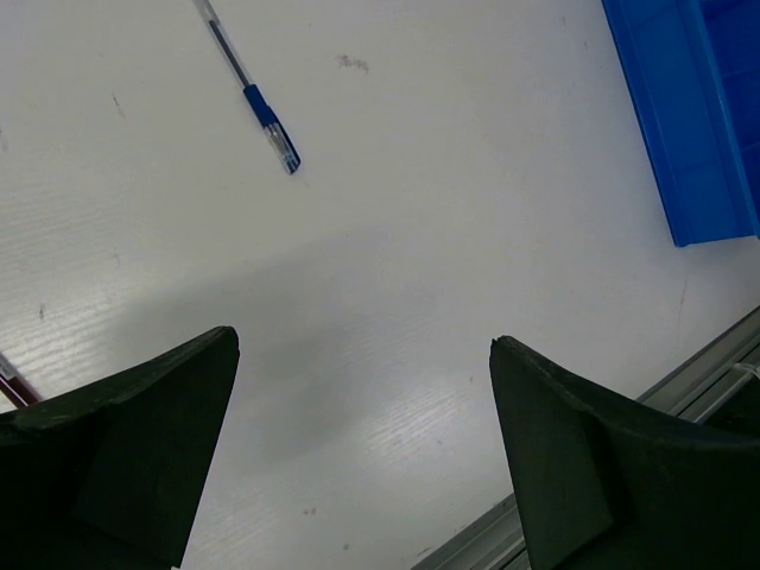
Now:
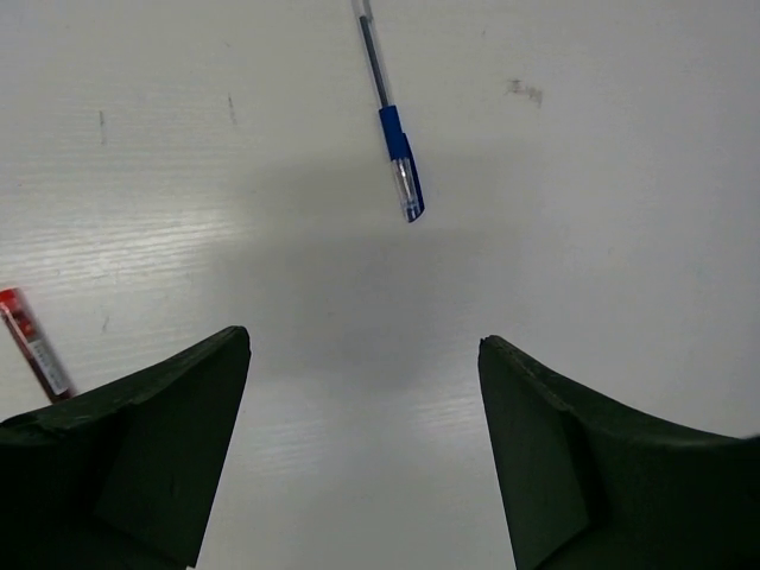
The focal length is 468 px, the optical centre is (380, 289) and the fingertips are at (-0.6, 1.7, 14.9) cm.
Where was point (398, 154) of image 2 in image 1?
[267, 121]
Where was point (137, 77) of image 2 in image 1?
[22, 89]
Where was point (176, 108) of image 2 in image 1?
[66, 111]
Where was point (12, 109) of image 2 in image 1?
out of view
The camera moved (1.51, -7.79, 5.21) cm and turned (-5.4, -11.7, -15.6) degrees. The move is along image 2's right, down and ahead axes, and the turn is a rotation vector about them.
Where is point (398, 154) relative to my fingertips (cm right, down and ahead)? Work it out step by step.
Match in image 1: (267, 121)
Lens distortion: small
With the camera's turn undone = (267, 121) rotated by (5.4, 11.7, 15.6) degrees = (417, 61)
Parallax in y = 61 - 154 = -93 px
Pixels from centre = 61 - 289 = -228 px
Depth = (focal length × move down - pixels from centre × move ahead) / parallax = (468 × (-7.79) - (-228) × 5.21) / (-93) = (-3645.72 - (-1187.88)) / (-93) = -2457.84 / (-93) = 26.4 cm
Right of the camera = (x - centre x) × depth / focal length = (398 - 380) × 26.4 / 468 = 1.0 cm
Down from the camera = (y - centre y) × depth / focal length = (154 - 289) × 26.4 / 468 = -7.6 cm
From the fingertips = (right, down, depth) - fingertips = (1.0, -7.6, 26.4) - (-0.6, 1.7, 14.9) = (1.6, -9.3, 11.5) cm
Between the fingers? no
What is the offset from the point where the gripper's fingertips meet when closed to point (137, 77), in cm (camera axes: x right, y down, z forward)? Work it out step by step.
Match in image 1: (22, 89)
Lens distortion: small
With the camera's turn undone = (22, 89) rotated by (5.4, 11.7, 15.6) degrees = (205, -12)
Parallax in y = -12 - 77 = -89 px
Pixels from centre = -12 - 289 = -301 px
Depth = (focal length × move down - pixels from centre × move ahead) / parallax = (468 × (-7.79) - (-301) × 5.21) / (-89) = (-3645.72 - (-1568.21)) / (-89) = -2077.51 / (-89) = 23.3 cm
Right of the camera ≈ -12.2 cm
Down from the camera ≈ -10.7 cm
From the fingertips = (right, down, depth) - fingertips = (-12.2, -10.7, 23.3) - (-0.6, 1.7, 14.9) = (-11.6, -12.4, 8.4) cm
Between the fingers? no
